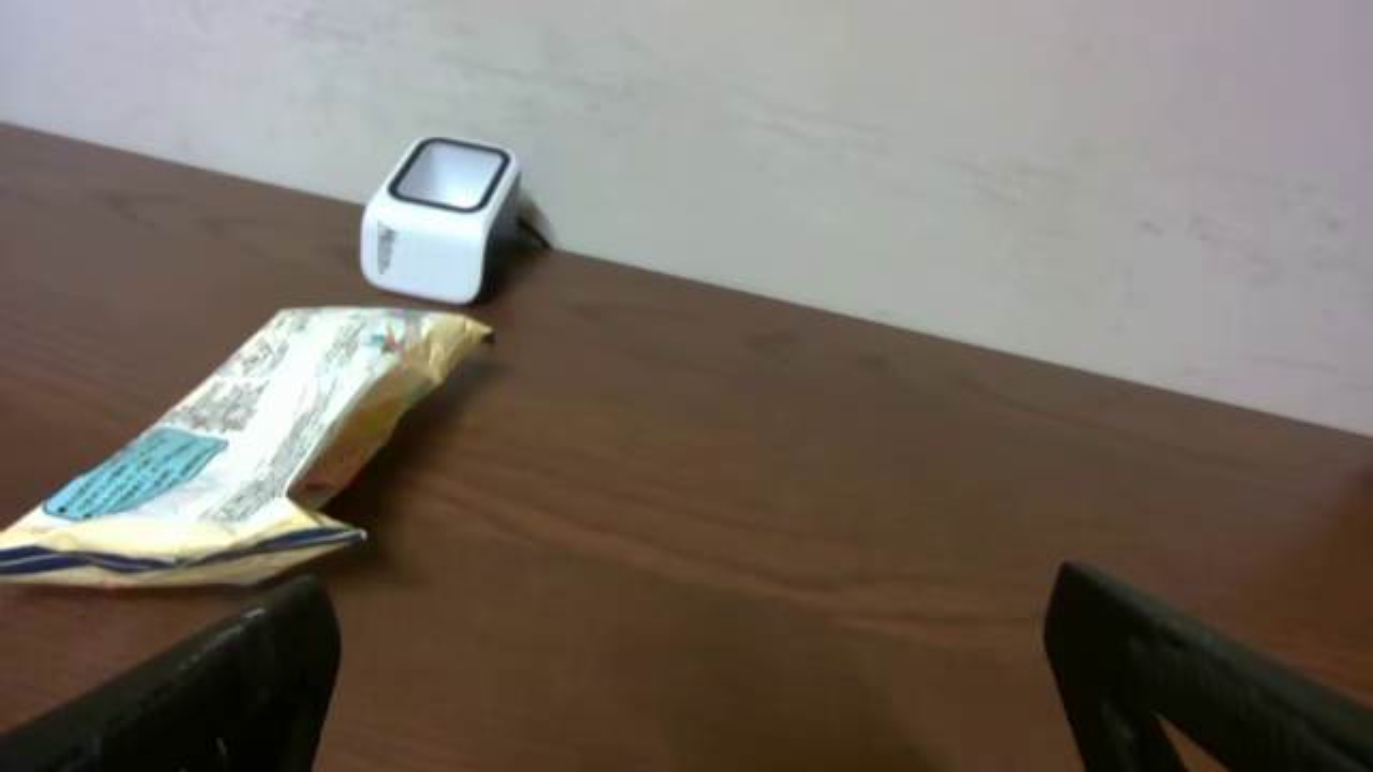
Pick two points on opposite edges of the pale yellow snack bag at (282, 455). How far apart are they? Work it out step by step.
True span ~ 19.4 cm
Endpoints: (119, 584), (459, 316)
Span in the image = sqrt((459 - 119)**2 + (584 - 316)**2) = 433 px
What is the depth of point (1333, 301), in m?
0.554
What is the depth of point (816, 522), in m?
0.375
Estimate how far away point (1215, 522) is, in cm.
44.5
